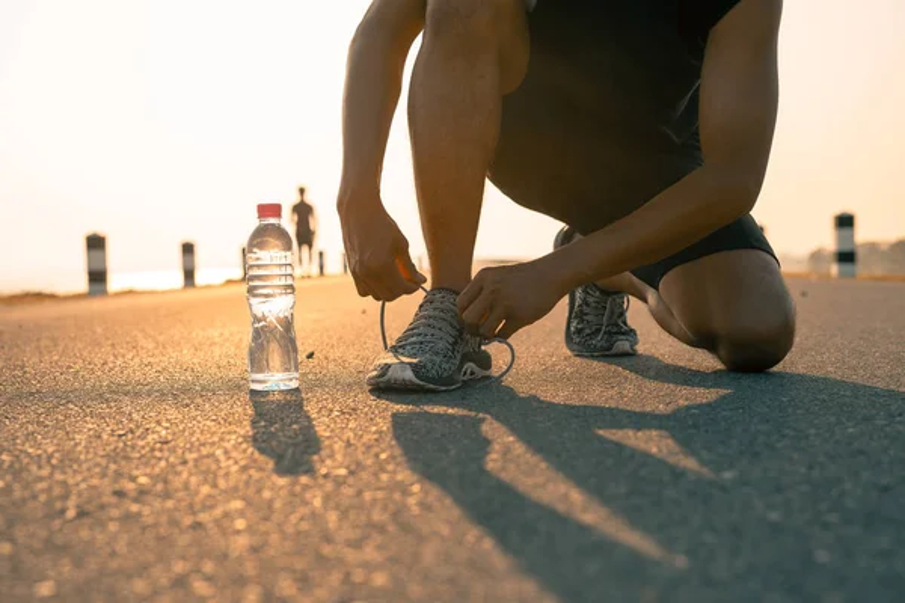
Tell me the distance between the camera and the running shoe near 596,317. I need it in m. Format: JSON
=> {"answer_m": 1.93}
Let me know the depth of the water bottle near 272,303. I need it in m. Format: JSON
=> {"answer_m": 1.78}
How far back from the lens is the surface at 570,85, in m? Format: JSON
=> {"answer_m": 1.82}
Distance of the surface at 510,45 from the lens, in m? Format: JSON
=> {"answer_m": 1.64}
